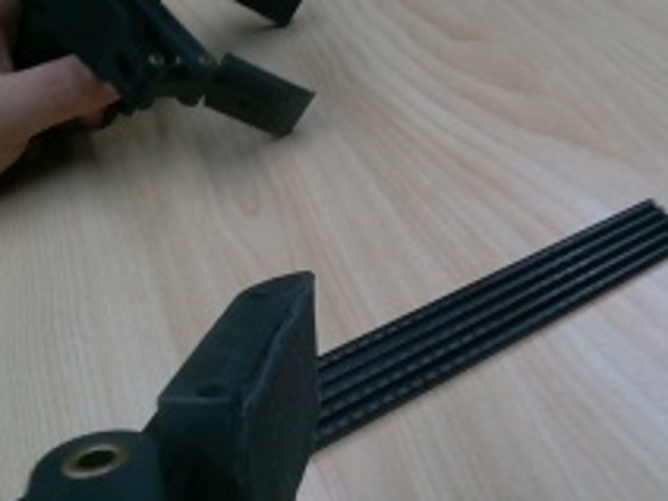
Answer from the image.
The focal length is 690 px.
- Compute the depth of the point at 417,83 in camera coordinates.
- That's 309 mm.
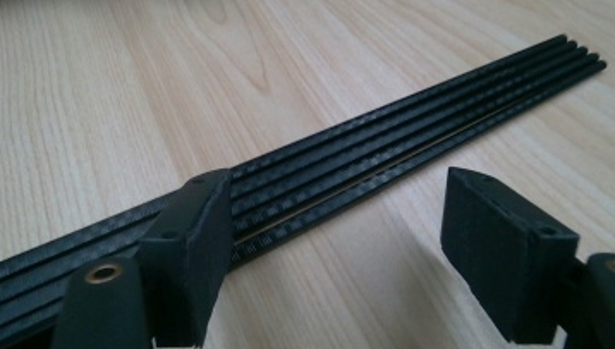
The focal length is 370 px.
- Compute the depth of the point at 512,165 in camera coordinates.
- That's 127 mm.
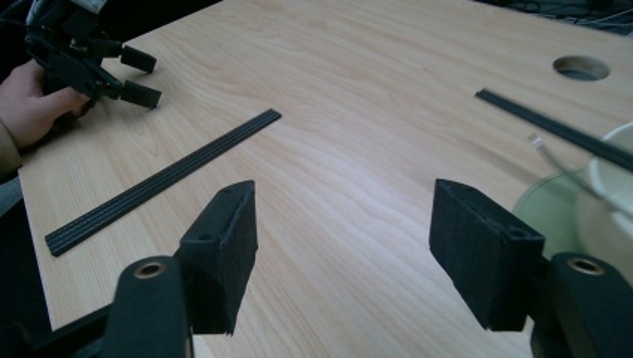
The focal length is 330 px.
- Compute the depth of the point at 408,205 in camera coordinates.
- That's 256 mm.
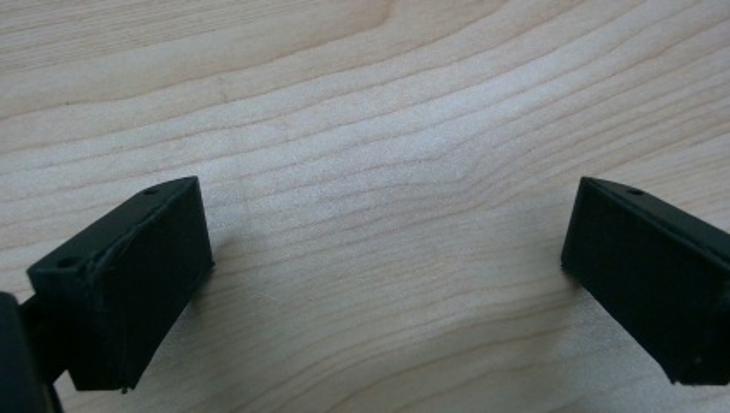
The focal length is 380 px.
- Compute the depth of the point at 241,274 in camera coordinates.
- That's 95 mm.
